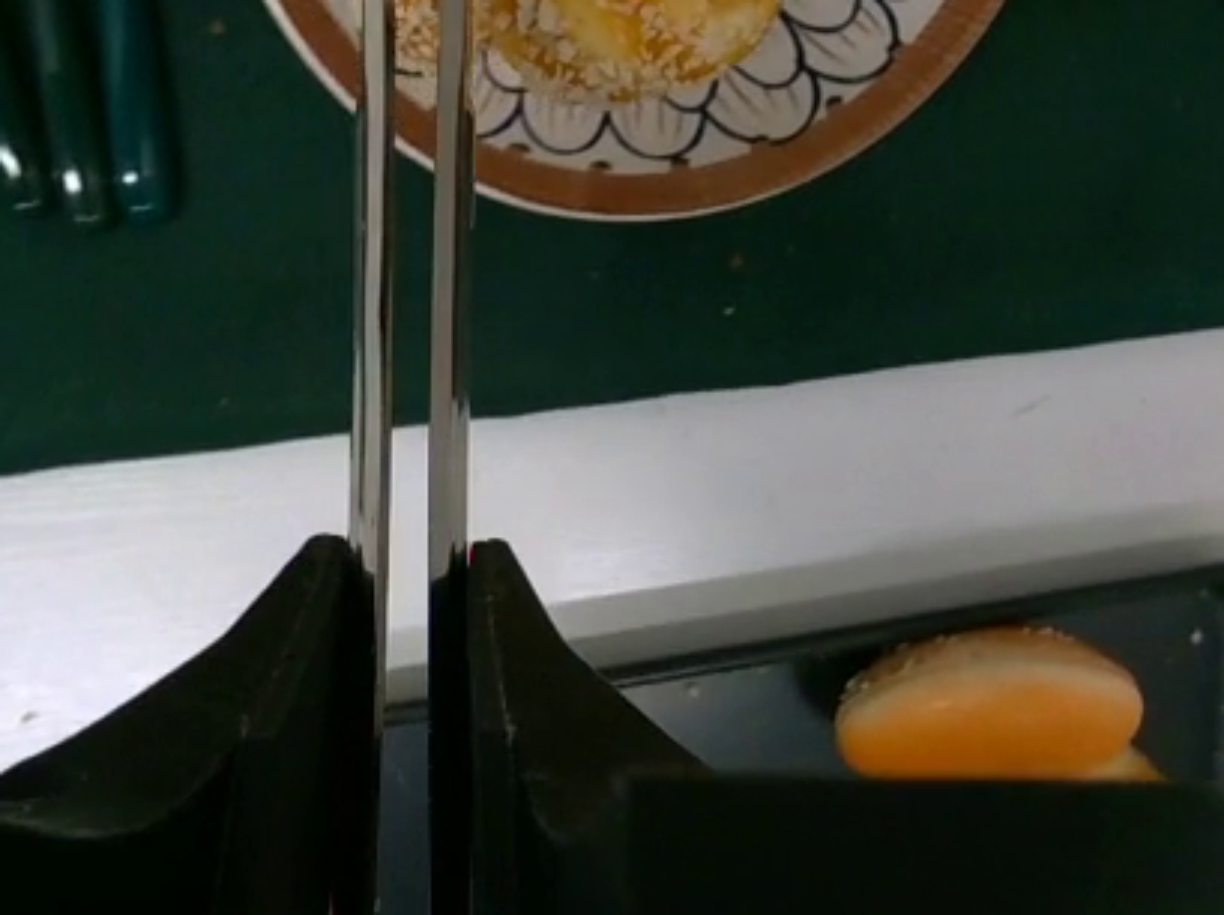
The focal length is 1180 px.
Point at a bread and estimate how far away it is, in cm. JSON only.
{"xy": [1010, 704], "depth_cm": 33.8}
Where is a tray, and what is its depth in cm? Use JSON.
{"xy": [1222, 644], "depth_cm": 39.1}
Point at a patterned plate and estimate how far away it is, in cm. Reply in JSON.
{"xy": [896, 1], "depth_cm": 29.6}
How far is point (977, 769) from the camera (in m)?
0.347
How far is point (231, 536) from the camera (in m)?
0.346
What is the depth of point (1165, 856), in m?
0.032
